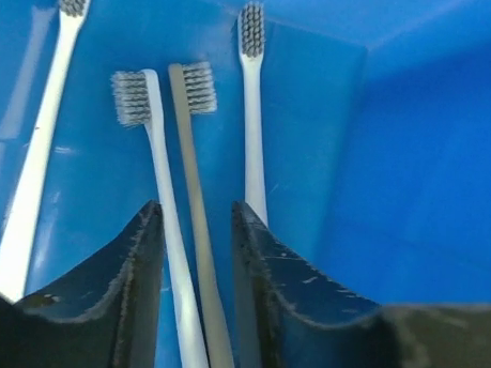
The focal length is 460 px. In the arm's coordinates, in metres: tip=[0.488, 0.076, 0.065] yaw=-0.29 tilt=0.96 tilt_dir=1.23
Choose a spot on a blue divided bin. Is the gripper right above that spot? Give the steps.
Blue divided bin: at (451, 76)
Going straight down, the gripper lands at: (189, 209)
Error right in the picture: about 0.087 m
Error up in the picture: about 0.047 m
Picture right, in the arm's axes = (cos(yaw), sin(yaw)) = (cos(-0.29), sin(-0.29)) = (0.958, -0.286)
Picture up, in the arm's axes = (-sin(yaw), cos(yaw)) = (0.286, 0.958)
Move = error right * picture right + error up * picture up = 0.087 * (0.958, -0.286) + 0.047 * (0.286, 0.958) = (0.097, 0.020) m
Goal = tip + move = (0.488, 0.076) + (0.097, 0.020) = (0.585, 0.096) m
Length of the move = sqrt(0.097^2 + 0.020^2) = 0.099 m
Lined up (within 0.02 m)? 0.099 >= 0.02, so no
